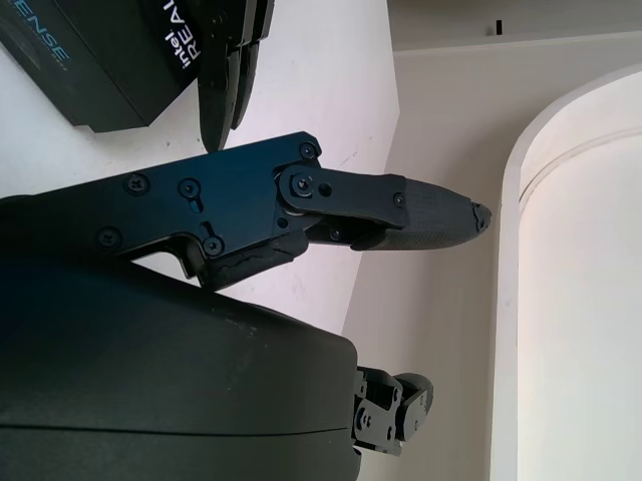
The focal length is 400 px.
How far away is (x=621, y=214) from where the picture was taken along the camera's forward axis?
24.99 inches

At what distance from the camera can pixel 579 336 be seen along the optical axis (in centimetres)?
57.2

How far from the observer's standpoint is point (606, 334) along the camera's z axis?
0.566m

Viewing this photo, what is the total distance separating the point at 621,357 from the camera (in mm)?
549

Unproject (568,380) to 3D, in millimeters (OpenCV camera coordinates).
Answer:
(337, 196, 551)

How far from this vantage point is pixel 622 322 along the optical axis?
56.7 centimetres

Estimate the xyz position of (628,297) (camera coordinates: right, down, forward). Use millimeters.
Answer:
(443, 83, 579)

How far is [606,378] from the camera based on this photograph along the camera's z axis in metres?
0.542

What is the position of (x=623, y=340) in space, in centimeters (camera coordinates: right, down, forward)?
(41.9, 14.1, 55.7)

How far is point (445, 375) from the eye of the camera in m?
0.605

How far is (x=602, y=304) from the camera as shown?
1.913 feet

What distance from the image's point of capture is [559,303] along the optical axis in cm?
59.8
